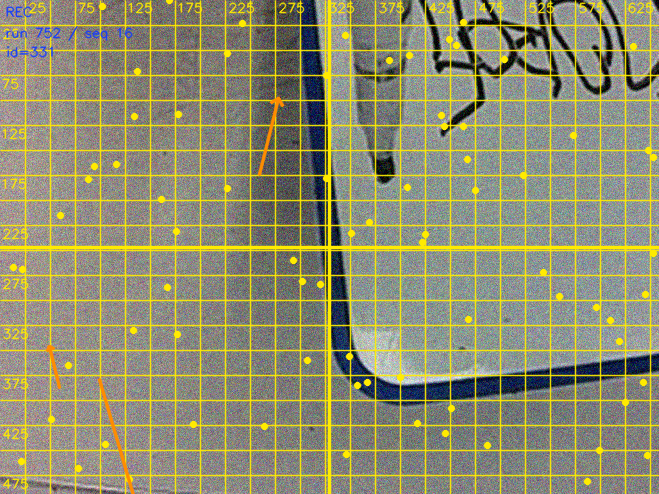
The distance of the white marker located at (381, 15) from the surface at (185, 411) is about 43.4cm.
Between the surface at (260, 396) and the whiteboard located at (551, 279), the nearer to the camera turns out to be the whiteboard located at (551, 279).
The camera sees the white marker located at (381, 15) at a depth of 10.3cm.
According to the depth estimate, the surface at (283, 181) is 38.9cm from the camera.
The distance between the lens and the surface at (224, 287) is 43.0cm.
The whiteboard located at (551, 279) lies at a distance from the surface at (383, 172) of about 6.3cm.
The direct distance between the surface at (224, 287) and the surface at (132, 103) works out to 13.1cm.
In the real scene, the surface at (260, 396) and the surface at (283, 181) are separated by 17.7cm, point to point.
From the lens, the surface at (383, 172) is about 21.2cm away.
